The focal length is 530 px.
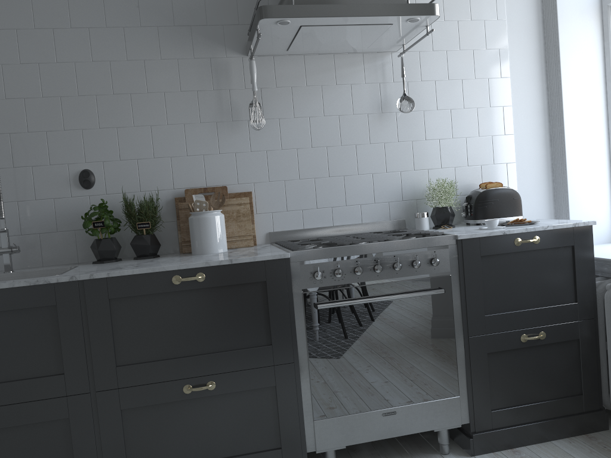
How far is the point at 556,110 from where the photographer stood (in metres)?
3.13

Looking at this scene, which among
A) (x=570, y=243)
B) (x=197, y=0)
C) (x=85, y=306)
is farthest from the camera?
(x=197, y=0)

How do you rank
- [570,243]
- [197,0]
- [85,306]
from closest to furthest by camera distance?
1. [85,306]
2. [570,243]
3. [197,0]

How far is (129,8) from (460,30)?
1817 millimetres

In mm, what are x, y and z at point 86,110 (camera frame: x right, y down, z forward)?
(-1096, -597, 2653)

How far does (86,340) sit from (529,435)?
2046mm

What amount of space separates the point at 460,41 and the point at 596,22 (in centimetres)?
83

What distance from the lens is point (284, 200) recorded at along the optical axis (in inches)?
113

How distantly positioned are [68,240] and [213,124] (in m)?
0.94

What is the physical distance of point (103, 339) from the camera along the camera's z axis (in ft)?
6.95

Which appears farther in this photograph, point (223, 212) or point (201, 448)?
point (223, 212)

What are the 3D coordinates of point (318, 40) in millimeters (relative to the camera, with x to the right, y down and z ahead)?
(63, -933, 2615)

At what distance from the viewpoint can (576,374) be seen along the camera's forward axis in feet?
8.44

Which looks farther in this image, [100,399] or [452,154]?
[452,154]

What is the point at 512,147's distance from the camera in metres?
3.13

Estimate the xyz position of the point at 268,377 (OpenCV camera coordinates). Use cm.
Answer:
(-16, 63, 226)

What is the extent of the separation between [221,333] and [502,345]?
4.28 ft

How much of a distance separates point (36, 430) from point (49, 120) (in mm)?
1451

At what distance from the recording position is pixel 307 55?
9.40ft

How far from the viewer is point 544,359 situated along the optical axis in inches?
99.8

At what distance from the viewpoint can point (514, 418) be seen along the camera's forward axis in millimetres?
2502

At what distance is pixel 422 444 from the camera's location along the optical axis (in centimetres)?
261

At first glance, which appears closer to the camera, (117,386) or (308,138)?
(117,386)
